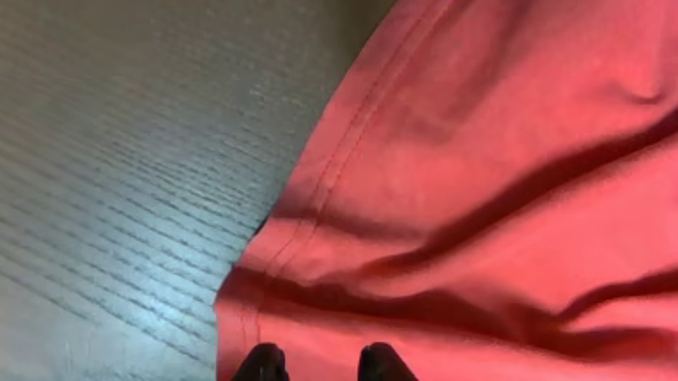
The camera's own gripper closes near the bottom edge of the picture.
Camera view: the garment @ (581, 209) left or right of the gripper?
Right
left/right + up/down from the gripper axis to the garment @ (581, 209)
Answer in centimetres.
10.8 cm right / 4.9 cm down
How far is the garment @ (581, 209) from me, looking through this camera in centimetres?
24.0 cm
